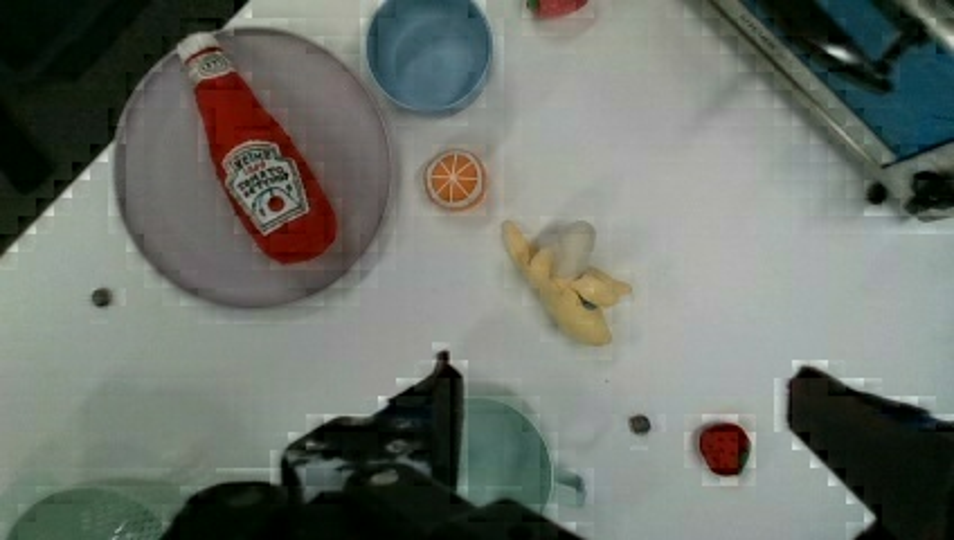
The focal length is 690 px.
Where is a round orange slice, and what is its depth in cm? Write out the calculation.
Location: (455, 178)
Edge pixels: (454, 149), (454, 210)
Apparent size = 210 - 149 = 61 px
Actual size: about 5.3 cm
Distance = focal length * actual size / apparent size = 690 * 5.3 / 61 = 60.0 cm
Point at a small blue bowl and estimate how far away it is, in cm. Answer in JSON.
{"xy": [428, 52], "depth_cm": 60.1}
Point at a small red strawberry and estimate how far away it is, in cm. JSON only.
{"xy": [723, 446], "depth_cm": 60.4}
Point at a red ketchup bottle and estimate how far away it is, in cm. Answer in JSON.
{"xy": [262, 169], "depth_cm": 52.9}
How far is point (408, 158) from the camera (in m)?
0.608
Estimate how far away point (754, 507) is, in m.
0.627
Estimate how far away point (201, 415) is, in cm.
60.0
